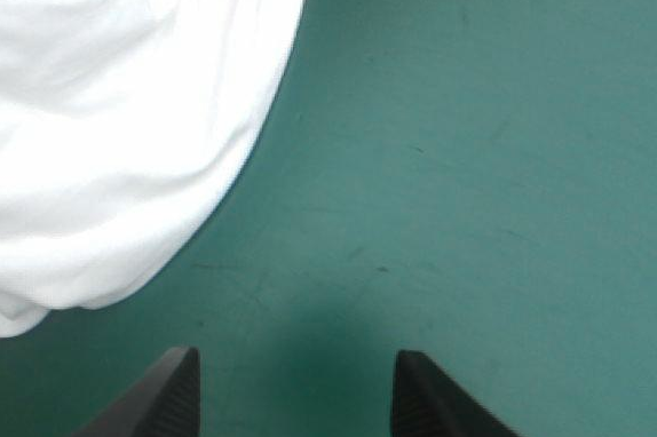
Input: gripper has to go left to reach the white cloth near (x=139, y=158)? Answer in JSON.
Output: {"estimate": true}
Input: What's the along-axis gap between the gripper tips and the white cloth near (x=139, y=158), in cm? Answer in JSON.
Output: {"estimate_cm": 14.2}
